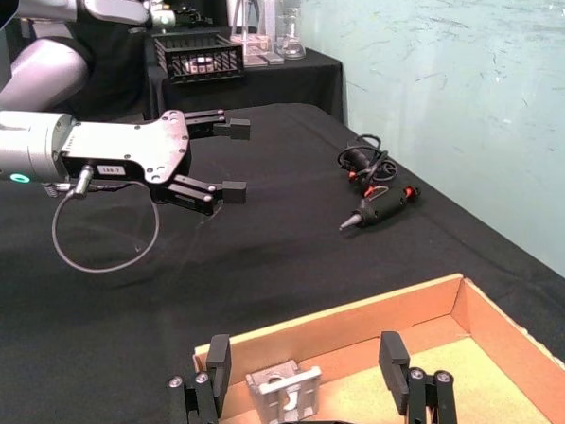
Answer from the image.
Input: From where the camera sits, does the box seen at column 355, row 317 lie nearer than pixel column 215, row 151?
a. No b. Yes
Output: b
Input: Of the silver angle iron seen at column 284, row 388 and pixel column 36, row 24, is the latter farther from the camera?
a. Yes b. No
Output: a
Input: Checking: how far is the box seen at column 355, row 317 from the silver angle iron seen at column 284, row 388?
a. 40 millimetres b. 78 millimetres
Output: b
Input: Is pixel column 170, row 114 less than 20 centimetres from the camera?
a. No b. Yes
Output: a
